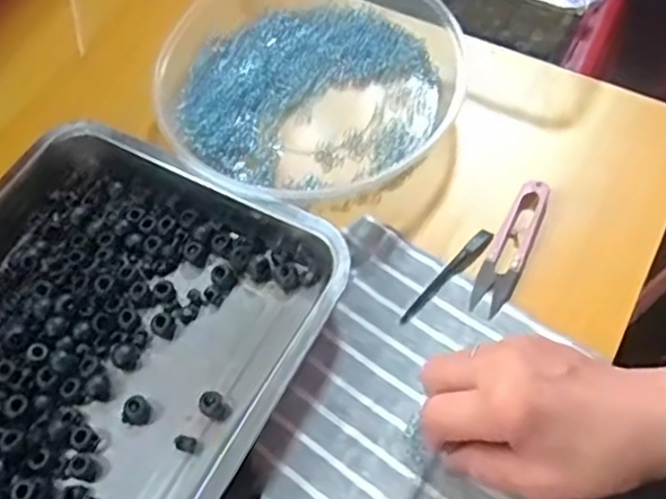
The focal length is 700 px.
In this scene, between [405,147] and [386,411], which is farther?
[405,147]

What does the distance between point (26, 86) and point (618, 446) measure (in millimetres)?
503

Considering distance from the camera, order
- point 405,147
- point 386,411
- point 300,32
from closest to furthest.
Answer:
point 386,411 → point 405,147 → point 300,32

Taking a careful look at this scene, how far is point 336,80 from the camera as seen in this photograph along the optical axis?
539mm

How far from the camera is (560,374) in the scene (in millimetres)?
360

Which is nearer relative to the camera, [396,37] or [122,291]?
[122,291]

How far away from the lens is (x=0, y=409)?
0.420 meters

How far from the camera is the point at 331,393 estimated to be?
1.420 feet

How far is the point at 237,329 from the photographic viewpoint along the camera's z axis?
17.98 inches

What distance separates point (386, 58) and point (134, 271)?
0.250 m

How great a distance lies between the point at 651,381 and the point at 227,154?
311 mm

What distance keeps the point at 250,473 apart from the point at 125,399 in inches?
3.60

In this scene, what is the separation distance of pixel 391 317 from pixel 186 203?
162 mm

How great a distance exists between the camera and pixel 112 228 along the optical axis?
487mm

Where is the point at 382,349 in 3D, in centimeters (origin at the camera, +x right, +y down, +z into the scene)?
(3.0, 6.2, 44.5)

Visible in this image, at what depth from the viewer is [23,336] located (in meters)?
0.440

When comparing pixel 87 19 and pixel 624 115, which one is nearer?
pixel 624 115

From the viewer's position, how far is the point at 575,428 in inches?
13.44

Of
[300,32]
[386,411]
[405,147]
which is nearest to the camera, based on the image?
[386,411]

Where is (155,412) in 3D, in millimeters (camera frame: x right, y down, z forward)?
(-109, 99, 434)

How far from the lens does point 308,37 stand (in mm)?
554

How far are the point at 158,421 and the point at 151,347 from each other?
48mm

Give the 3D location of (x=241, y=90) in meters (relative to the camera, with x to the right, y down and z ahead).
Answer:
(-0.071, -0.122, 0.530)
